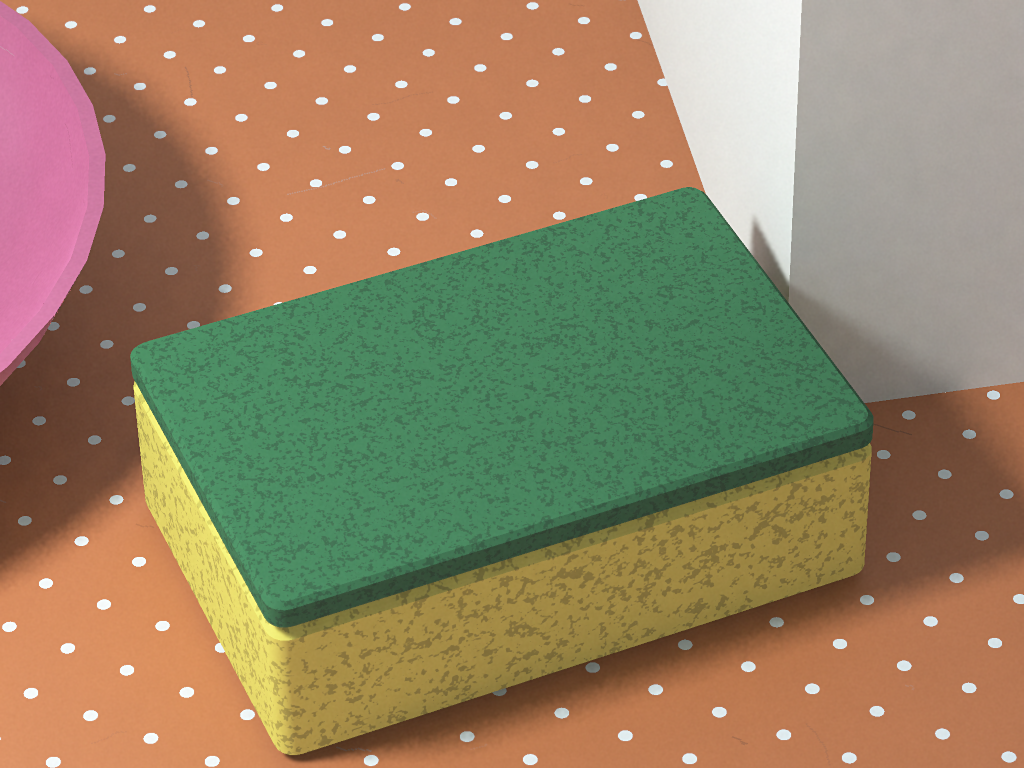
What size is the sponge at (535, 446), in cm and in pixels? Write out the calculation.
Physical size ~ 11.9 cm
Edge pixels: (178, 562), (826, 353)
Size in pixels = sqrt((826 - 178)**2 + (562 - 353)**2) = 681 px
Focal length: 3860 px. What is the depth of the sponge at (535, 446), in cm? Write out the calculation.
Depth = focal length * physical size / size in pixels = 3860 * 11.9 / 681 = 67.5 cm
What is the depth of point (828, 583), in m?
0.68
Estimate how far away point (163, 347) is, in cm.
67.5
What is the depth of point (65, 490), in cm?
70.2
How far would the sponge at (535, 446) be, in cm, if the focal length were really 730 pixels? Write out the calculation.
Depth = focal length * physical size / size in pixels = 730 * 11.9 / 681 = 12.8 cm
